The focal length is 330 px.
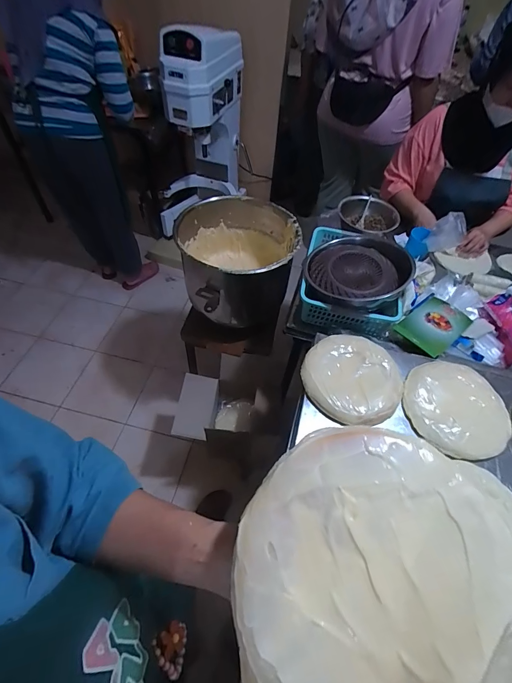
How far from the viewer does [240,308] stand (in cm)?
104.6

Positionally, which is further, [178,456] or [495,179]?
[178,456]

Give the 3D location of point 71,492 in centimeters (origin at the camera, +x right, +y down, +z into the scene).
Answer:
(-17.7, 14.5, 32.0)

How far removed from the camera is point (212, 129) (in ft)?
4.822

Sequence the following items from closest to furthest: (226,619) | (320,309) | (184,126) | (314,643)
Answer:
(314,643) → (320,309) → (226,619) → (184,126)

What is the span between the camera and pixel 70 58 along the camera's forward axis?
110.7cm

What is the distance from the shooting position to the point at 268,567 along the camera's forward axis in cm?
23.2

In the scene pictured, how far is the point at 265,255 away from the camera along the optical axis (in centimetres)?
116.5

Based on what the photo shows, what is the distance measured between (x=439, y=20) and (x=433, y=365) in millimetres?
1116

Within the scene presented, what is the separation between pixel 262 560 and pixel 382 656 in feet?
0.302

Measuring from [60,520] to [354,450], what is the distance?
274mm

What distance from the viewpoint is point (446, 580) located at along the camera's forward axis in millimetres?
222

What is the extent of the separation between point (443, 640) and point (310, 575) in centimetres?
8.7

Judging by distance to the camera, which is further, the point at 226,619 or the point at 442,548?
the point at 226,619

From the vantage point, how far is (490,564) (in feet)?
0.738

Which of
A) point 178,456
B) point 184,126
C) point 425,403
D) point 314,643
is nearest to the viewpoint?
point 314,643

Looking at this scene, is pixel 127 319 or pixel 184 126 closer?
pixel 184 126

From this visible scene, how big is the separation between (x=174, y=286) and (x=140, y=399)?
73.0cm

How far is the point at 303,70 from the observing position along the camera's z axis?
1521 millimetres

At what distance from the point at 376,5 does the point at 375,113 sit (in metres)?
0.311

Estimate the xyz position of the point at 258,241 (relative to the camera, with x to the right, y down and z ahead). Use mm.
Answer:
(10, -340, 1139)

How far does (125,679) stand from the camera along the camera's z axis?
0.294 m

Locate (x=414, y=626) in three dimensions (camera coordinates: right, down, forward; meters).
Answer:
(0.101, 0.183, 0.214)
